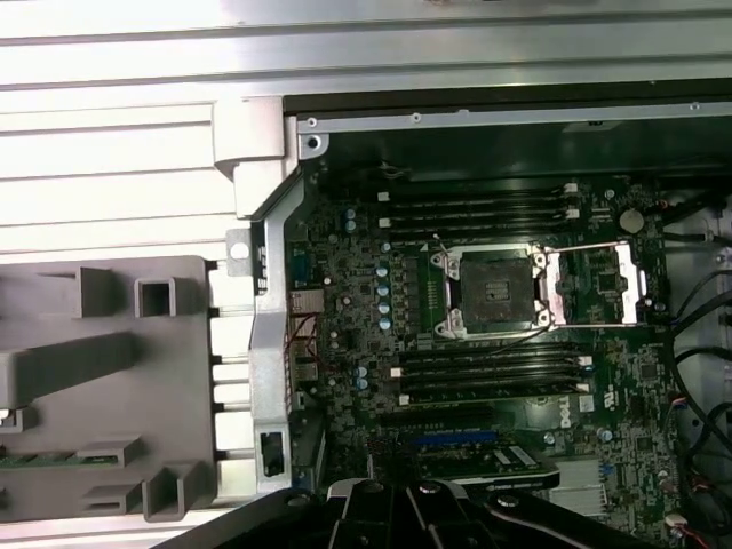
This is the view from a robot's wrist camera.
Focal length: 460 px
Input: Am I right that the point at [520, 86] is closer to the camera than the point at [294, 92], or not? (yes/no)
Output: Yes.
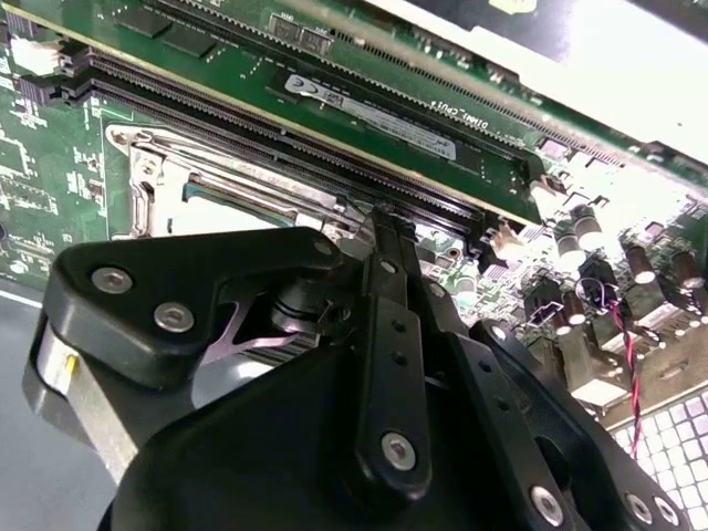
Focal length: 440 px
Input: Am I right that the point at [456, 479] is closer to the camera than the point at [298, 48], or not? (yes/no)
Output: Yes.
